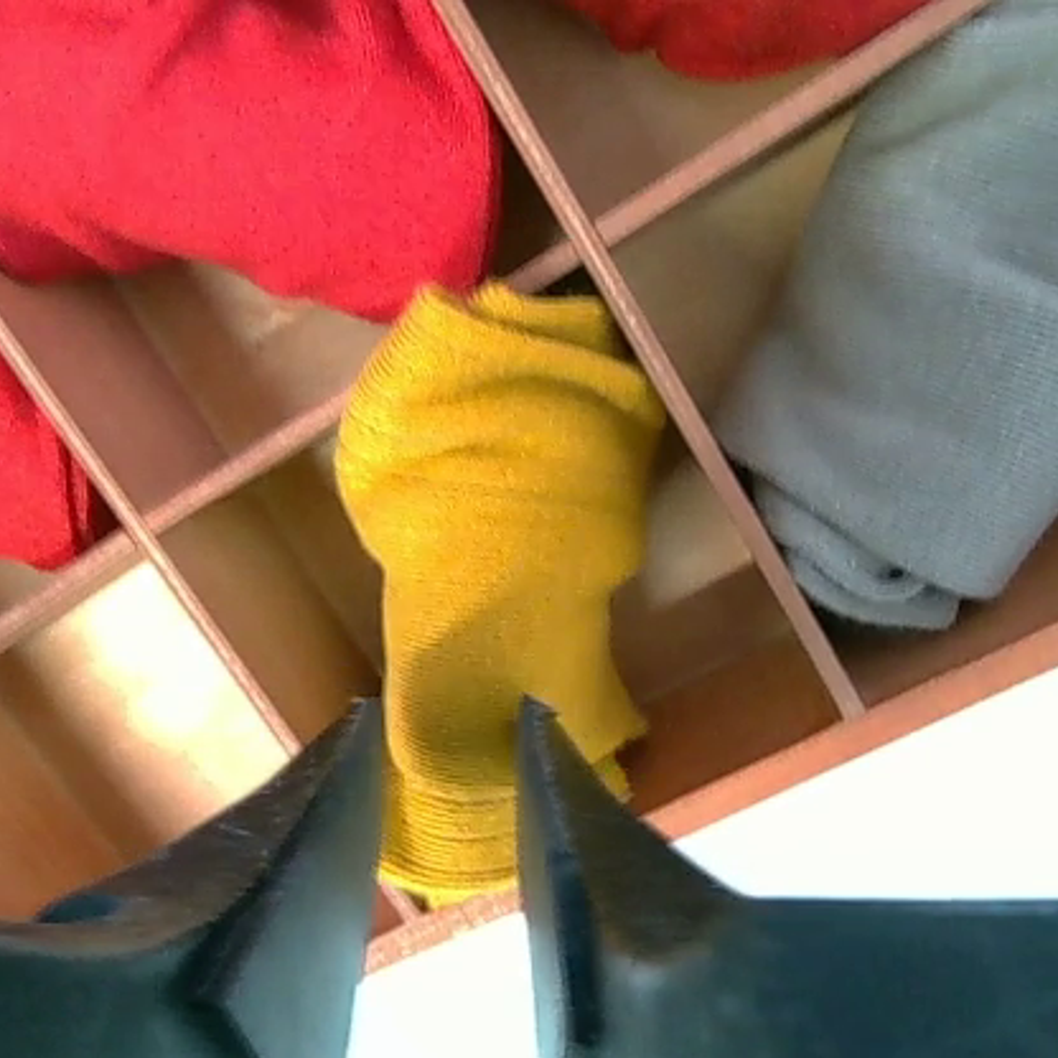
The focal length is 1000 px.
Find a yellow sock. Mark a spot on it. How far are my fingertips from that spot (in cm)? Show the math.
Where the fingertips would meet: pixel (447, 729), depth ~ 14.9 cm
Yellow sock: pixel (499, 431), depth ~ 14.7 cm
Ahead = object depth - fingertip depth = 14.7 - 14.9 = -0.2 cm
Right of the fingertips ~ 0.8 cm
Down from the fingertips ~ -4.4 cm
Straight-line distance = sqrt(ahead**2 + right**2 + down**2) = sqrt((-0.2)**2 + 0.8**2 + (-4.4)**2) = 4.5 cm
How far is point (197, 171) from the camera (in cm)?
14.6
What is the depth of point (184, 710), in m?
0.22
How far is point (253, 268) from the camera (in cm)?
16.3
